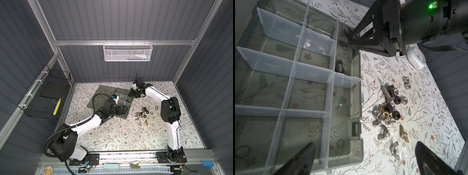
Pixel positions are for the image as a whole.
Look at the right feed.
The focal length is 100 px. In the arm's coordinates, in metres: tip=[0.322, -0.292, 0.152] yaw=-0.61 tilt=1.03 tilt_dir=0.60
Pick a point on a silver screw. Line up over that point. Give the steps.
Silver screw: pixel (388, 93)
Spot straight below the gripper: (329, 146)
Gap right in the picture ~ 0.158 m
Gap up in the picture ~ 0.136 m
Picture right, in the arm's axes = (cos(yaw), sin(yaw)) = (cos(-0.61), sin(-0.61)) = (0.820, -0.573)
Picture up, in the arm's axes = (-sin(yaw), cos(yaw)) = (0.573, 0.820)
Move = gap right * picture right + gap up * picture up = 0.158 * (0.820, -0.573) + 0.136 * (0.573, 0.820) = (0.207, 0.021) m
Goal = tip + move = (0.322, -0.292) + (0.207, 0.021) = (0.529, -0.271) m
Length of the move = sqrt(0.207**2 + 0.021**2) = 0.208 m
Already lined up (within 0.02 m)? 0.208 >= 0.02, so no
